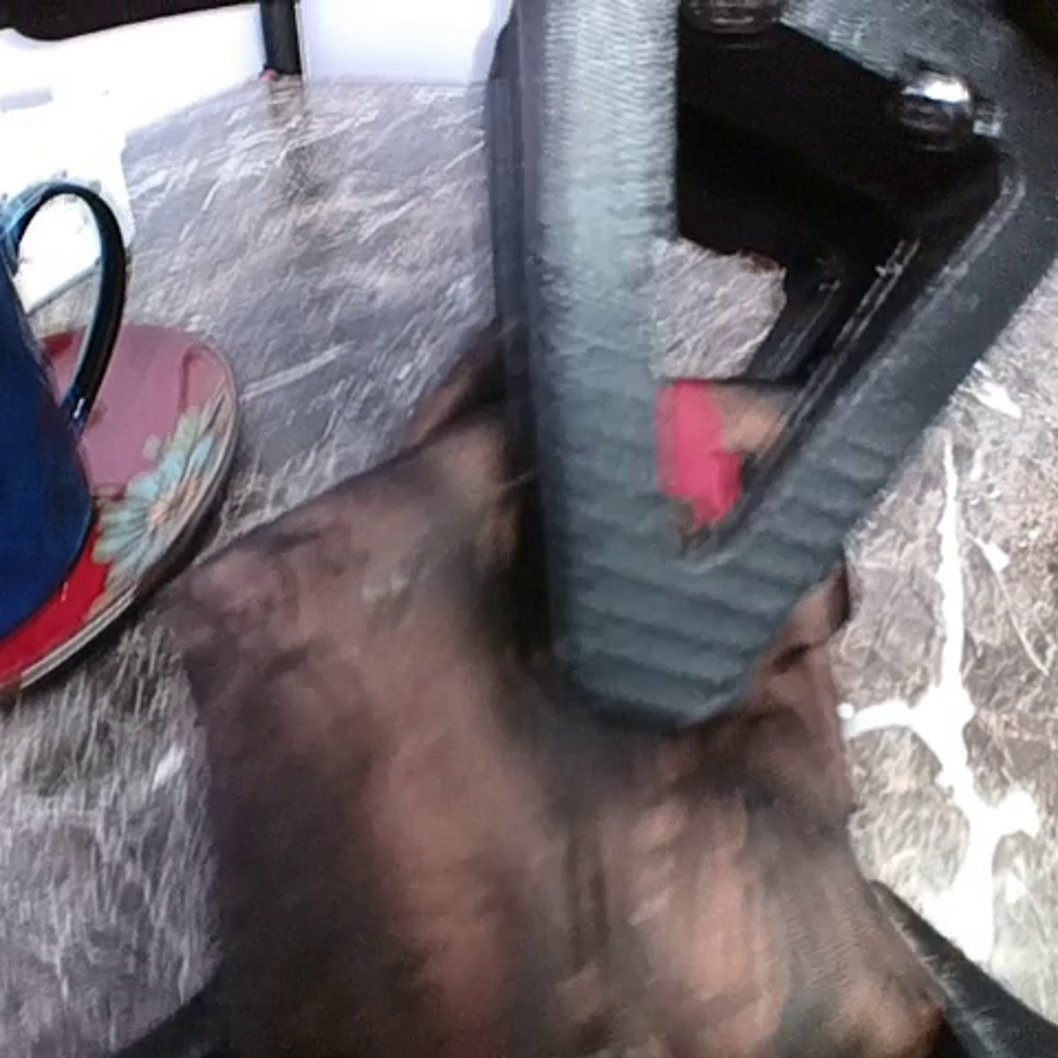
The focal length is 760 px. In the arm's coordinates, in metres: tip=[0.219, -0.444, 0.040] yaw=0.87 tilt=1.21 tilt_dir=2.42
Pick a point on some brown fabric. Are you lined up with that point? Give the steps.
Brown fabric: at (474, 871)
Where the gripper would land, going straight down: (594, 933)
Error right in the image: about -0.011 m
Error up in the image: about -0.009 m, ignoring height (the point only appears above the landing spot because of the viewpoint)
Image right, in the arm's axes = (cos(yaw), sin(yaw)) = (cos(0.87), sin(0.87)) = (0.645, 0.764)
Image up, in the arm's axes = (-sin(yaw), cos(yaw)) = (-0.764, 0.645)
Move = error right * image right + error up * image up = -0.011 * (0.645, 0.764) + (-0.009) * (-0.764, 0.645) = (0.000, -0.014) m
Goal = tip + move = (0.219, -0.444) + (0.000, -0.014) = (0.219, -0.458) m
Length of the move = sqrt(0.000^2 + (-0.014)^2) = 0.014 m
Lined up (within 0.02 m)? 0.014 < 0.02, so yes
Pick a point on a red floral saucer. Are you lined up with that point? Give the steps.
Red floral saucer: at (162, 430)
Where the gripper would land, going straight down: (594, 933)
Error right in the image: about -0.121 m
Error up in the image: about 0.131 m
Image right, in the arm's axes = (cos(yaw), sin(yaw)) = (cos(0.87), sin(0.87)) = (0.645, 0.764)
Image up, in the arm's axes = (-sin(yaw), cos(yaw)) = (-0.764, 0.645)
Move = error right * image right + error up * image up = -0.121 * (0.645, 0.764) + 0.131 * (-0.764, 0.645) = (-0.178, -0.008) m
Goal = tip + move = (0.219, -0.444) + (-0.178, -0.008) = (0.041, -0.452) m
Length of the move = sqrt((-0.178)^2 + (-0.008)^2) = 0.178 m
Lined up (within 0.02 m)? 0.178 >= 0.02, so no
